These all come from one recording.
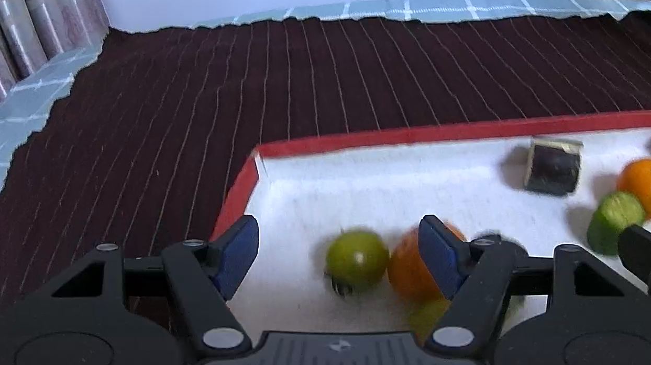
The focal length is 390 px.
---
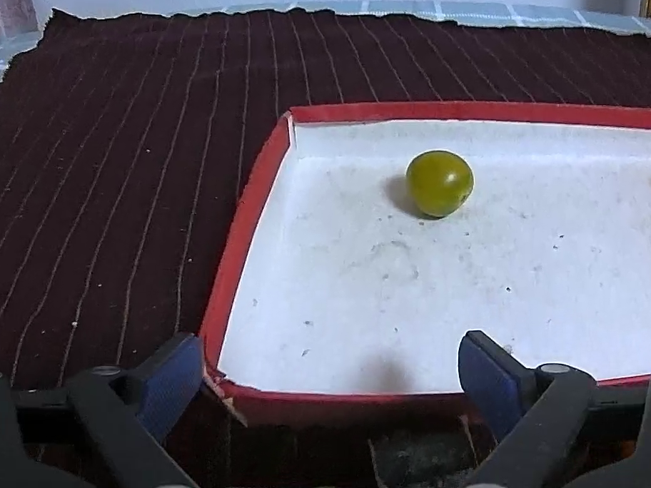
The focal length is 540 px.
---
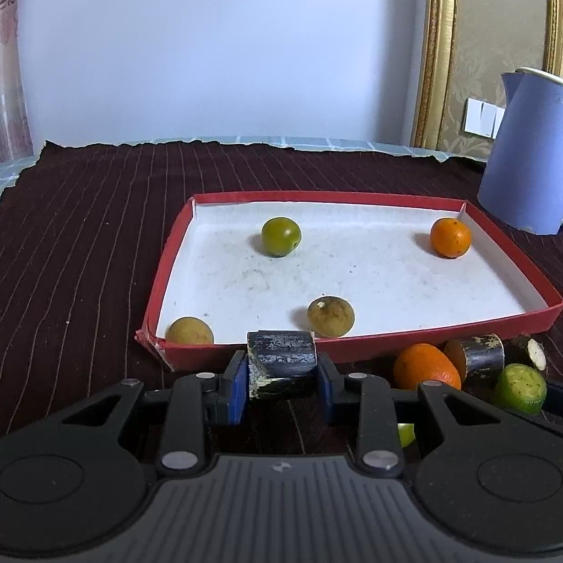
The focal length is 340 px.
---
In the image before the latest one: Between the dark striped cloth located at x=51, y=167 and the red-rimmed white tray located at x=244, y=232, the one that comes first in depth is the red-rimmed white tray.
